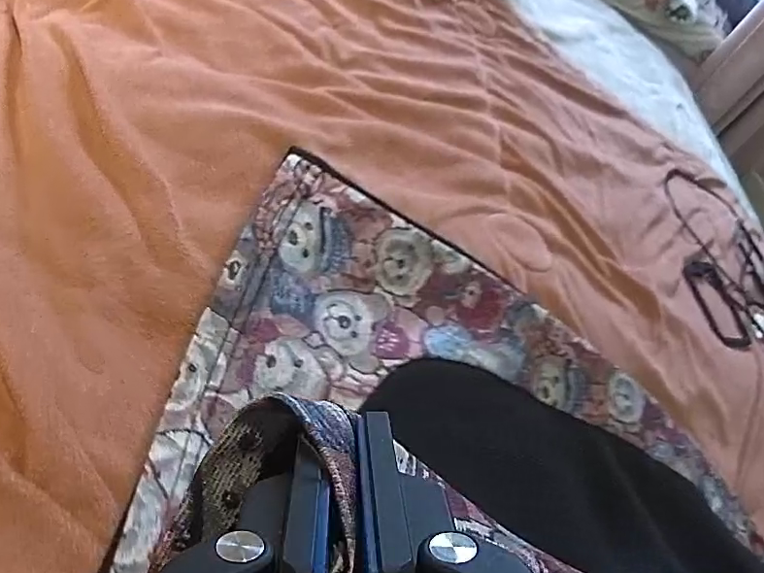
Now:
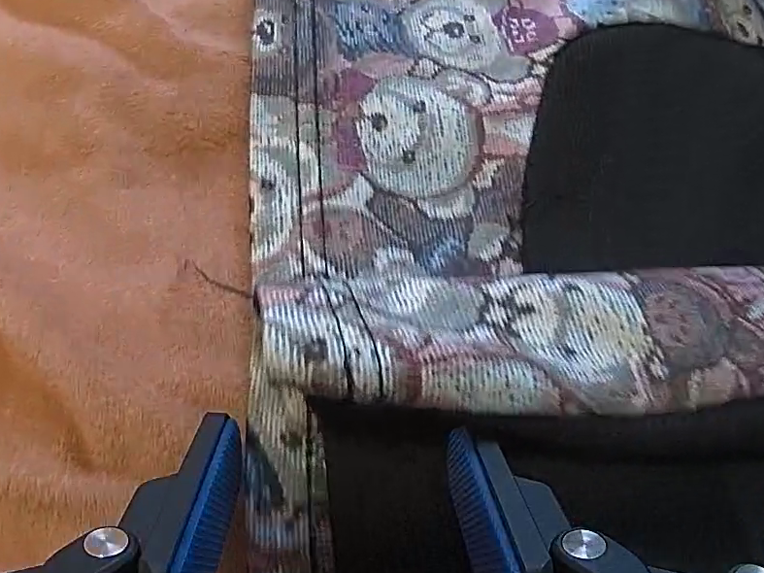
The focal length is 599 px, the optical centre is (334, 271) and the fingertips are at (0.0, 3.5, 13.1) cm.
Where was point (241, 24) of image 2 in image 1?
[220, 254]
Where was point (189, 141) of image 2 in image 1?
[156, 312]
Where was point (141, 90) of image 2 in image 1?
[142, 263]
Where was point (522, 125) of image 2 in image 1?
[354, 401]
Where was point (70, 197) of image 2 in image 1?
[69, 305]
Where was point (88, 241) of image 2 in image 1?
[71, 340]
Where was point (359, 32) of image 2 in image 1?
[287, 297]
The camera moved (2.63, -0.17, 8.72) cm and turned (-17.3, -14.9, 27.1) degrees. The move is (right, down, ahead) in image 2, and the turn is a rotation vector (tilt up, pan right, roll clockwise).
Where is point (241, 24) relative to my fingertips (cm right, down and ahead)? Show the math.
Match in image 1: (220, 254)
Lens distortion: significant, but it mostly cancels in the depth
With the camera's turn undone = (220, 254) rotated by (17.3, 14.9, -27.1) degrees = (332, 93)
Shift in x = 332 - 241 = 91 px
Pixels from centre = 332 - 334 = -2 px
Depth = (focal length * move right - pixels from centre * move ahead) / shift = (599 * 2.63 - (-2) * 8.72) / 91 = (1575.37 - (-17.44)) / 91 = 1592.81 / 91 = 17.5 cm
Right of the camera ~ -3.0 cm
Down from the camera ~ -7.8 cm
Offset = (right, down, depth) - fingertips = (-3.0, -7.8, 17.5) - (0.0, 3.5, 13.1) = (-3.0, -11.3, 4.4) cm
Between the fingers? no
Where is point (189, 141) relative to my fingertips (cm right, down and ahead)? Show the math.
Match in image 1: (156, 312)
Lens distortion: small
With the camera's turn undone = (156, 312) rotated by (17.3, 14.9, -27.1) degrees = (306, 176)
Shift in x = 306 - 189 = 117 px
Pixels from centre = 306 - 334 = -28 px
Depth = (focal length * move right - pixels from centre * move ahead) / shift = (599 * 2.63 - (-28) * 8.72) / 117 = (1575.37 - (-244.16)) / 117 = 1819.53 / 117 = 15.6 cm
Right of the camera ~ -3.9 cm
Down from the camera ~ -3.5 cm
Offset = (right, down, depth) - fingertips = (-3.9, -3.5, 15.6) - (0.0, 3.5, 13.1) = (-3.9, -7.0, 2.5) cm
Between the fingers? no
